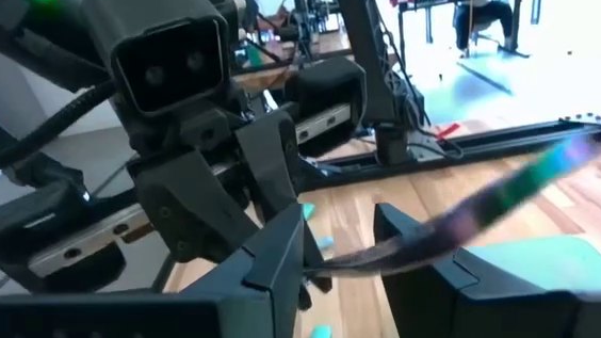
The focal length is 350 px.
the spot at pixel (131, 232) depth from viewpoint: 17 cm
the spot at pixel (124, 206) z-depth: 16 cm
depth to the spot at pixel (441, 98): 334 cm
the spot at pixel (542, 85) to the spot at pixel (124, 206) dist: 390 cm
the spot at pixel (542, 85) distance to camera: 315 cm
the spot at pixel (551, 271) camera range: 33 cm
